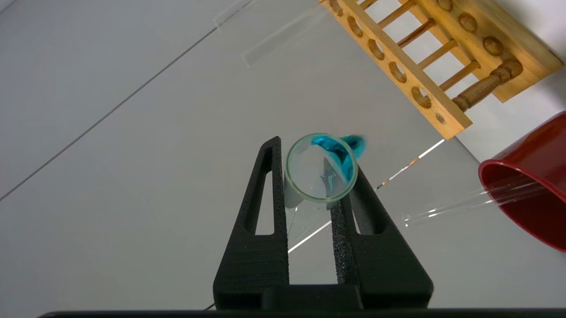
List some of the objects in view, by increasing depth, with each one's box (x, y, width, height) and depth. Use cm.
- red plastic cup: [478, 111, 88, 141]; 18.3 cm
- wooden test tube rack: [319, 0, 244, 139]; 23.3 cm

